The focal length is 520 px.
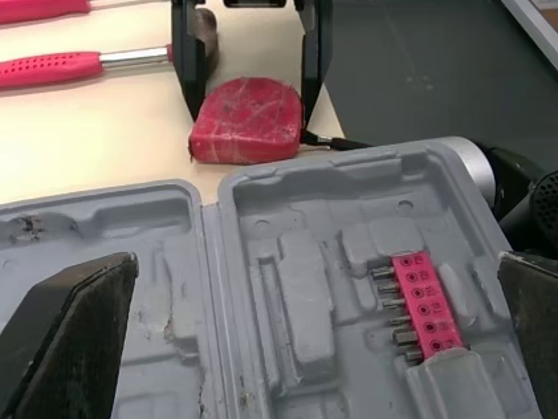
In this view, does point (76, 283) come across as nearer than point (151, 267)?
Yes

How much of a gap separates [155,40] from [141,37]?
0.01m

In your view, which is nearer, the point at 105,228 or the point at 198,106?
the point at 105,228

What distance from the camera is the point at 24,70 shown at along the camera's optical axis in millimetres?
324

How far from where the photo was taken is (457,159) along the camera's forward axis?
25.0cm

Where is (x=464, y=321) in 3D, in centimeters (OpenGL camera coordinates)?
(7.3, -4.4, -20.3)

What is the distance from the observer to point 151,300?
21.9 centimetres

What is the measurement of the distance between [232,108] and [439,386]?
0.573 feet

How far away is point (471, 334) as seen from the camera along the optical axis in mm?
203

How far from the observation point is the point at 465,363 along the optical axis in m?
0.19

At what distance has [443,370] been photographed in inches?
7.36

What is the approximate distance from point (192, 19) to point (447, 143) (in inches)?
6.07

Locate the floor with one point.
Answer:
[444,47]

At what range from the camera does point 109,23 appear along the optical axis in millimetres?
383

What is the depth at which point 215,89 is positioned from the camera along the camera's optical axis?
11.65 inches

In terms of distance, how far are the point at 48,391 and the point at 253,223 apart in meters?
0.18

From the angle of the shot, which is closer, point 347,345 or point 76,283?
point 76,283

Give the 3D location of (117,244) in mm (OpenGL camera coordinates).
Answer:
(-74, -16, -240)
